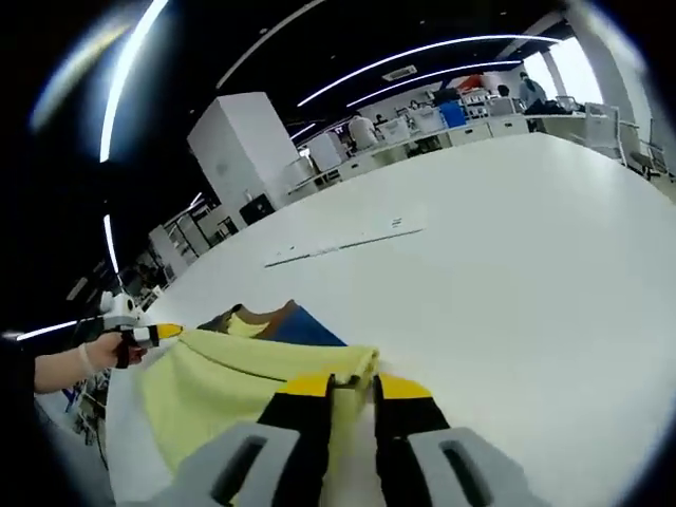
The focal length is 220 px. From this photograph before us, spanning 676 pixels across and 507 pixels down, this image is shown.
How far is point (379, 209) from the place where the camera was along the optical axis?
38.9cm

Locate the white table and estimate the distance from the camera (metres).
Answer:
(527, 265), 0.136 metres

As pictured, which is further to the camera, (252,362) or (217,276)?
(217,276)

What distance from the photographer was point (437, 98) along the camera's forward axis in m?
3.793

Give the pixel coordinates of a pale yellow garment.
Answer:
(217, 386)

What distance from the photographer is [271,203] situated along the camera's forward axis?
8.518 ft

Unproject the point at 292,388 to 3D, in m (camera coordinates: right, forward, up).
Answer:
(-0.025, 0.086, -0.052)

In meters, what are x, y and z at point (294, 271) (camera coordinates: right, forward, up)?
(-0.083, 0.329, -0.003)

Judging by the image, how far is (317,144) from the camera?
210.7 centimetres

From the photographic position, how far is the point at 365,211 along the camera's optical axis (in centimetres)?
41.5

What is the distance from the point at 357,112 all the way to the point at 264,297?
6.880 metres

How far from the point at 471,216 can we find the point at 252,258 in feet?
1.639

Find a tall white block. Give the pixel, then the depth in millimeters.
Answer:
(243,157), 2327 millimeters

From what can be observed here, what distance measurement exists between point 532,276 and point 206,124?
3553 millimetres

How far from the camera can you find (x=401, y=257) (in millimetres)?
230

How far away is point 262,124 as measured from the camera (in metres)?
2.497

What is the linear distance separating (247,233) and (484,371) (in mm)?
1069

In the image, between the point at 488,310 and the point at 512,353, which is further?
the point at 488,310

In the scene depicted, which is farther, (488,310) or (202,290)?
(202,290)

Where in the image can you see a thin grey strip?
(344, 244)

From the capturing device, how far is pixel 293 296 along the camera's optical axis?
0.269 m
